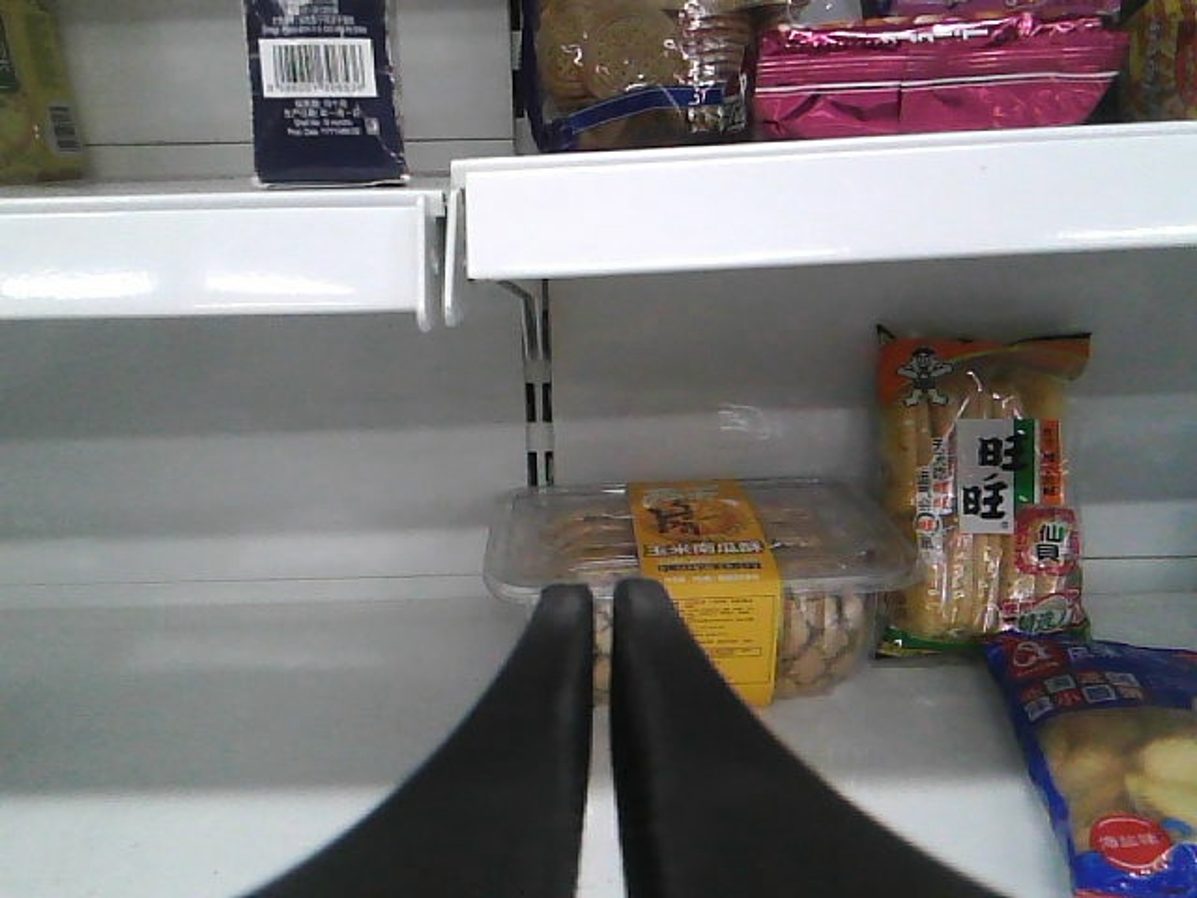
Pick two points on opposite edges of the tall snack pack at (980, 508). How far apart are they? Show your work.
Real size: about 18.0 cm
Endpoints: (980, 641), (982, 342)
Apparent size = sqrt((982 - 980)^2 + (641 - 342)^2) = 299 px
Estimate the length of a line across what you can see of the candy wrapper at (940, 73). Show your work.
Real size: about 12.3 cm
Endpoints: (756, 83), (1121, 65)
Apparent size = sqrt((1121 - 756)^2 + (83 - 65)^2) = 365 px
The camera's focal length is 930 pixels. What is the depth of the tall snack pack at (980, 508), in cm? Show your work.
Depth = focal length * real size / apparent size = 930 * 18.0 / 299 = 56.0 cm
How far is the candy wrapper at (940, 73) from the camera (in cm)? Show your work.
Depth = focal length * real size / apparent size = 930 * 12.3 / 365 = 31.3 cm
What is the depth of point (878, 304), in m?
0.60
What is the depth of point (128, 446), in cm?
62.9
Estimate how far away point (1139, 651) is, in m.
0.51
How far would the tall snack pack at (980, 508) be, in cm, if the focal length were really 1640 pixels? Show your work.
Depth = focal length * real size / apparent size = 1640 * 18.0 / 299 = 98.7 cm
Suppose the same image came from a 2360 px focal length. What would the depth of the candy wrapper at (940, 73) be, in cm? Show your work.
Depth = focal length * real size / apparent size = 2360 * 12.3 / 365 = 79.5 cm
